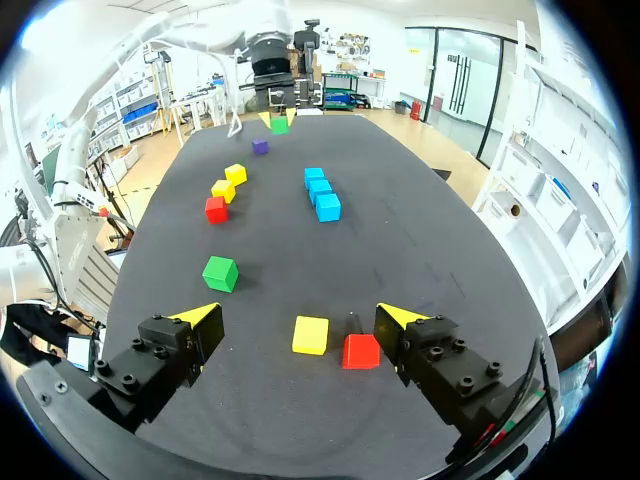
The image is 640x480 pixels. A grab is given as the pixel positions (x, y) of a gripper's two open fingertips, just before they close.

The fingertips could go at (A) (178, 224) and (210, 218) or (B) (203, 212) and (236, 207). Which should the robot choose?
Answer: B

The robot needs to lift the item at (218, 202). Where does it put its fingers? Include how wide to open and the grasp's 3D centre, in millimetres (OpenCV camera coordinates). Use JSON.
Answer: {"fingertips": [[204, 216], [234, 210]], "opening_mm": 52, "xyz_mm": [-141, -31, 320]}

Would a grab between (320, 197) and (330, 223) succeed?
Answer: No

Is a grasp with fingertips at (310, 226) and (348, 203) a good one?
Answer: Yes

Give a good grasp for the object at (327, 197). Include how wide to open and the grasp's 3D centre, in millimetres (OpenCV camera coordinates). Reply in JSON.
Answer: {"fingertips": [[310, 214], [343, 209]], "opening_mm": 53, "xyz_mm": [31, -32, 324]}

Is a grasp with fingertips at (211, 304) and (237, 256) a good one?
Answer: Yes

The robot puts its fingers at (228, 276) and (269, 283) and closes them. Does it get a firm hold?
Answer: No

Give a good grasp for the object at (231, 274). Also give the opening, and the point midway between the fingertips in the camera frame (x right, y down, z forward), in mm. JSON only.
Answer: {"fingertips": [[213, 304], [234, 256]], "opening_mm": 71, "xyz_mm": [-100, 56, 238]}

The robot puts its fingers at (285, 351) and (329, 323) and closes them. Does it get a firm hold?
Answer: Yes

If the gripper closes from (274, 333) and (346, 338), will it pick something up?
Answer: No

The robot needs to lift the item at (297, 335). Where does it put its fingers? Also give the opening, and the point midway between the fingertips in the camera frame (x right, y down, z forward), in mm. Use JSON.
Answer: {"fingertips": [[284, 336], [335, 341]], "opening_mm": 51, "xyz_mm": [3, 106, 192]}

